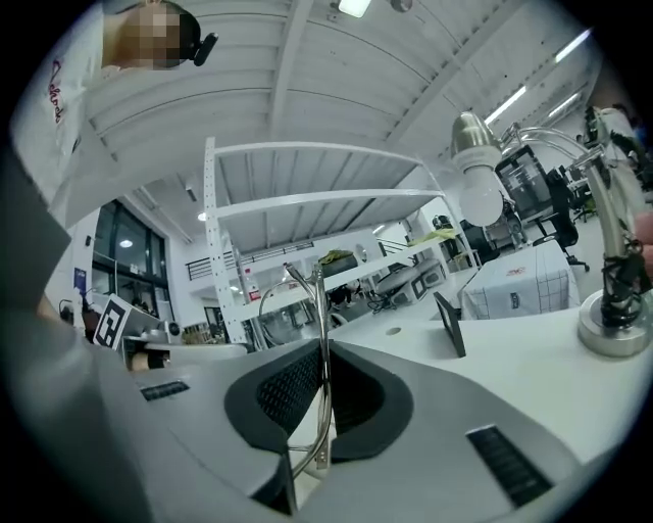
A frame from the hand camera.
Of point column 413, row 135 and point column 245, row 349, the more remote from the camera is point column 413, row 135.
Measured from the camera, point column 313, row 169 is 106.8 centimetres away.
The distance separating point column 416, row 329 and point column 269, row 200 is roughly 75.4 centimetres.
Between point column 232, row 140 and point column 225, row 350, the lens is nearest to point column 225, row 350.
Point column 413, row 135 and point column 232, row 140 sit about 289.4 centimetres from each other.
Point column 416, row 329 lies at roughly 42.8 centimetres from the camera.
The camera depth at point column 269, row 200 is 63.2 centimetres.
